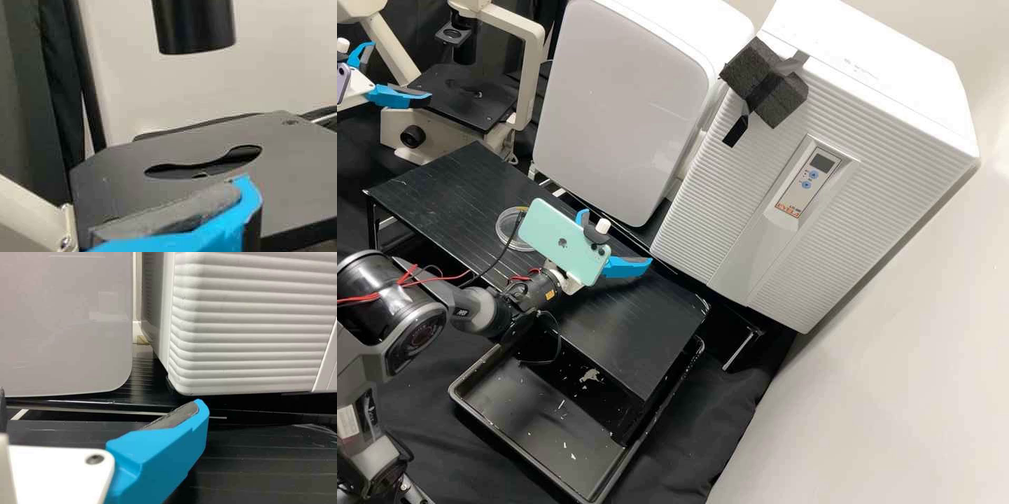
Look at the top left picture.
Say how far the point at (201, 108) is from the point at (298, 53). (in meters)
about 0.22 meters

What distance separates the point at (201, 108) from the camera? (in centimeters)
about 94 centimeters

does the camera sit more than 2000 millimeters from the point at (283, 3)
no

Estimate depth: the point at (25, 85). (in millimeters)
about 862 millimeters

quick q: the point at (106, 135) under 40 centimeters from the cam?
no

